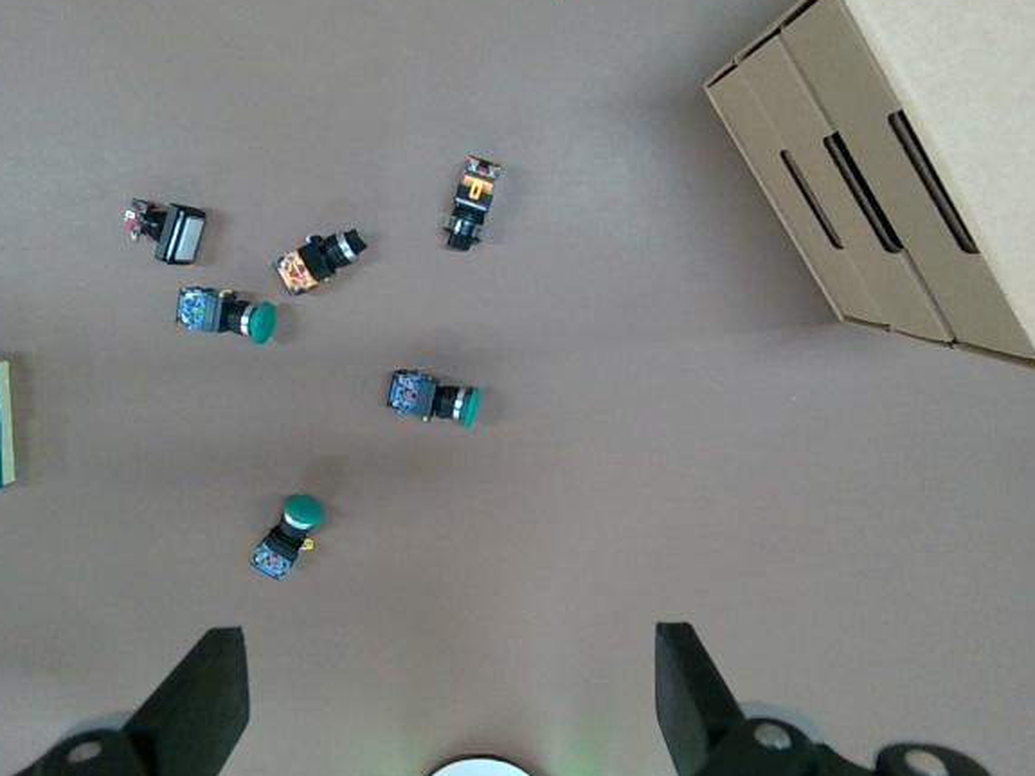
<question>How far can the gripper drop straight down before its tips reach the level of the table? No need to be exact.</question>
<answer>The tool tip's height over the table is 19 inches.</answer>
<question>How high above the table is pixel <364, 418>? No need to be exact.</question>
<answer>Measured up from the table, pixel <364, 418> is at 0 inches.</answer>
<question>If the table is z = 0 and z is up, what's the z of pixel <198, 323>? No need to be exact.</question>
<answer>Measured up from the table, pixel <198, 323> is at 1 inch.</answer>
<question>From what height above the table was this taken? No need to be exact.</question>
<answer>The lens's height over the table is 25 inches.</answer>
